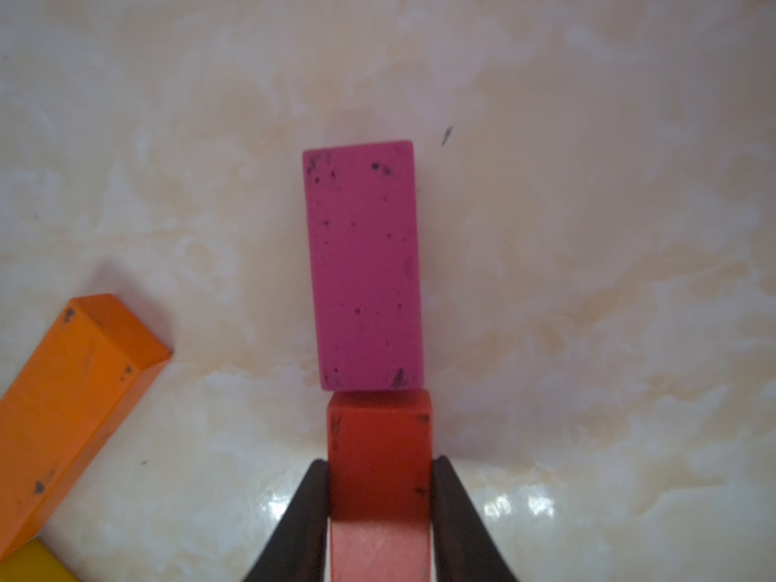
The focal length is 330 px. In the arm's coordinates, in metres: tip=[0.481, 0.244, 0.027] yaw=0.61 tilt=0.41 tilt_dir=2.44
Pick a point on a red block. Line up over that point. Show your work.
Red block: pixel (380, 443)
Where the gripper would land: (375, 477)
Offset right in the image ≈ 0.003 m
Offset up in the image ≈ 0.014 m
Image right, in the arm's axes = (cos(yaw), sin(yaw)) = (cos(0.61), sin(0.61)) = (0.820, 0.573)
Image up, in the arm's axes = (-sin(yaw), cos(yaw)) = (-0.573, 0.820)
Move = offset right × image right + offset up × image up = 0.003 × (0.820, 0.573) + 0.014 × (-0.573, 0.820) = (-0.006, 0.013) m
New position = tip + move = (0.481, 0.244) + (-0.006, 0.013) = (0.475, 0.257) m
Distance to move = √((-0.006)² + 0.013²) = 0.014 m
Lined up before the move (within 0.02 m)? 0.014 < 0.02, so yes
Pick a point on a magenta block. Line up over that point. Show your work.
Magenta block: pixel (363, 261)
Where the gripper would land: (375, 477)
Offset right in the image ≈ -0.003 m
Offset up in the image ≈ 0.059 m
Image right, in the arm's axes = (cos(yaw), sin(yaw)) = (cos(0.61), sin(0.61)) = (0.820, 0.573)
Image up, in the arm's axes = (-sin(yaw), cos(yaw)) = (-0.573, 0.820)
Move = offset right × image right + offset up × image up = -0.003 × (0.820, 0.573) + 0.059 × (-0.573, 0.820) = (-0.036, 0.047) m
New position = tip + move = (0.481, 0.244) + (-0.036, 0.047) = (0.445, 0.291) m
Distance to move = √((-0.036)² + 0.047²) = 0.059 m
Lined up before the move (within 0.02 m)? 0.059 ≥ 0.02, so no
